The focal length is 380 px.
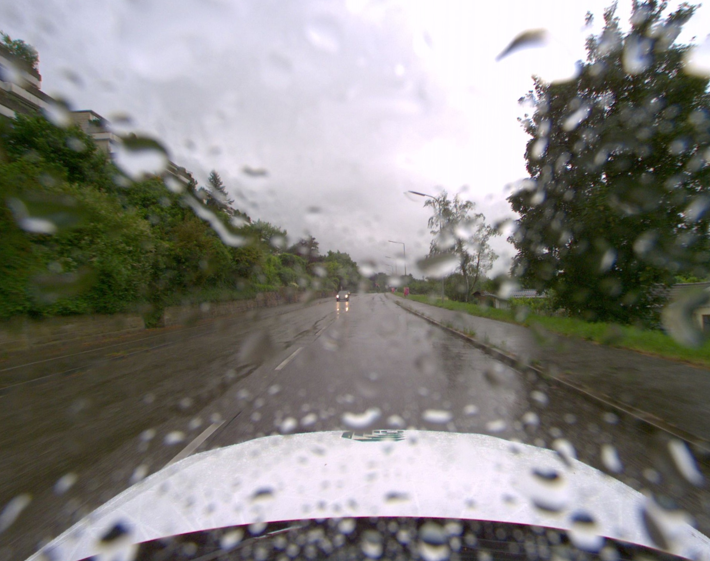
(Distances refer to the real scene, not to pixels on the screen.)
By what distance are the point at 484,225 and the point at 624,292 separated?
128 ft

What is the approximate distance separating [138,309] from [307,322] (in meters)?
6.90

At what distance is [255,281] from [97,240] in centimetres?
2097

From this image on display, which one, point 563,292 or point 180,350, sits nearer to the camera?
point 180,350

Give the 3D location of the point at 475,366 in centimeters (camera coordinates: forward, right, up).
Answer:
(713, 231, -163)

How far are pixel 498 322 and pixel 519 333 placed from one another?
3180mm

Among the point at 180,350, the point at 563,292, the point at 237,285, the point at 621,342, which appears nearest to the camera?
the point at 621,342

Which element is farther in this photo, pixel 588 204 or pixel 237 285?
pixel 237 285

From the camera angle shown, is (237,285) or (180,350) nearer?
(180,350)

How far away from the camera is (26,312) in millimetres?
10311

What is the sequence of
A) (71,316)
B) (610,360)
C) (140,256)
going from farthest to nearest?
1. (140,256)
2. (71,316)
3. (610,360)

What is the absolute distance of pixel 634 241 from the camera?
1578cm

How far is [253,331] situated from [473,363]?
9565mm

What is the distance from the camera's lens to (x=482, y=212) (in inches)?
1920

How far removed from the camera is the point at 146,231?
47.4 feet

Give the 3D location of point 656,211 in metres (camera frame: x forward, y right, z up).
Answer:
(13.39, 10.95, 2.47)

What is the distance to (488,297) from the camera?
38.9 meters

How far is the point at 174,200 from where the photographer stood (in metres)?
18.8

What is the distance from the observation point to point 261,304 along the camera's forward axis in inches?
1273

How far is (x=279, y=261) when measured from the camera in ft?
163

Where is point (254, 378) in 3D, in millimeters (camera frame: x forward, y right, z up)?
(6684, -1770, -1703)

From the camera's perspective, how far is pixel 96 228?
1389 cm

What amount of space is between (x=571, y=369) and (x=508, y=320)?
8.29 m
